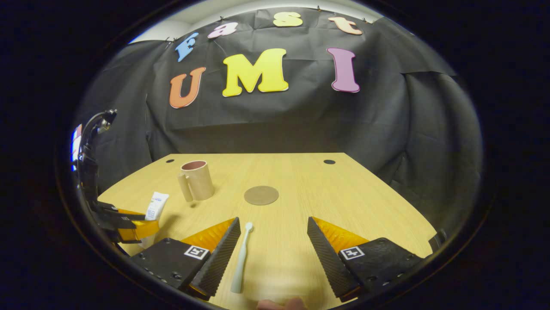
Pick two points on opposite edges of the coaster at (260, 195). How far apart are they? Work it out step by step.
Physical size ≈ 9.0 cm
Opposite edges: (244, 195), (278, 195)
Size in pixels = 278 − 244 = 34 px
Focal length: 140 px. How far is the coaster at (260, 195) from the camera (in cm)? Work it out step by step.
Depth = focal length × physical size ÷ size in pixels = 140 × 9.0 ÷ 34 = 37.1 cm
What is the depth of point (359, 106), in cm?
54.9
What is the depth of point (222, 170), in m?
0.518
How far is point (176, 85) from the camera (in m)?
0.646
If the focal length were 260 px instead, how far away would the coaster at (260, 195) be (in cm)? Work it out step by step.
Depth = focal length × physical size ÷ size in pixels = 260 × 9.0 ÷ 34 = 68.8 cm
